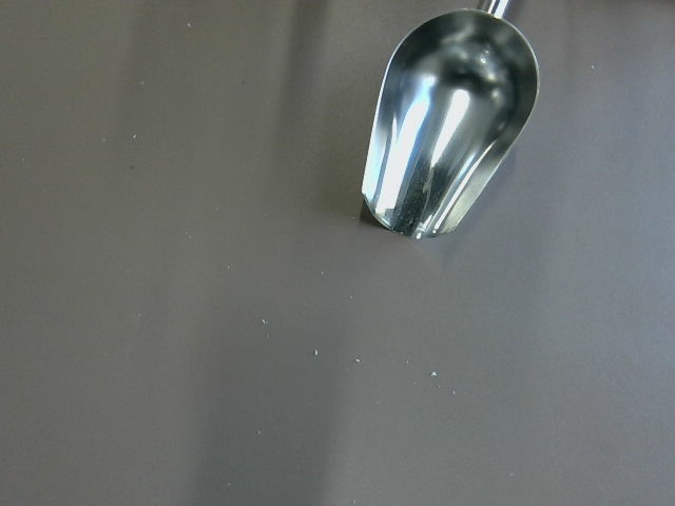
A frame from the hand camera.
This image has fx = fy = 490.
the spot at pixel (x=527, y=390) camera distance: 32cm
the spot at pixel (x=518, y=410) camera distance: 32cm
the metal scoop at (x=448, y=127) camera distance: 32cm
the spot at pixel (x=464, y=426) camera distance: 32cm
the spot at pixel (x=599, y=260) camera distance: 33cm
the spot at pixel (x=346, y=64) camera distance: 36cm
